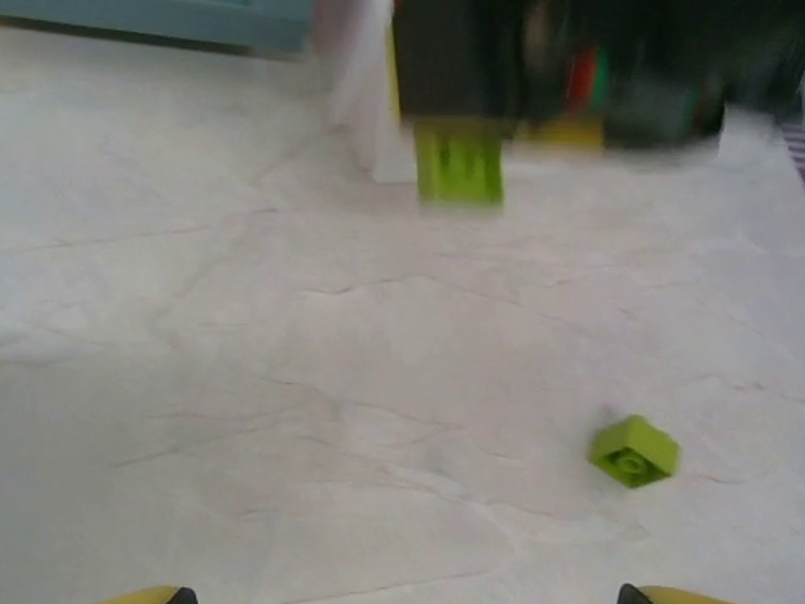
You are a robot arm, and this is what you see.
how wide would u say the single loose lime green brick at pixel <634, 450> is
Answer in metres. Approximately 0.040 m.
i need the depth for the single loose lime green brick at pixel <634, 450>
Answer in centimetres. Approximately 32.7 cm.
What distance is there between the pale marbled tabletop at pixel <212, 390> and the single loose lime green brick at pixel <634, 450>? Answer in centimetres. Approximately 20.4 cm.
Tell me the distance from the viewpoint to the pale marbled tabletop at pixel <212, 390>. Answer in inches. Approximately 11.1 in.
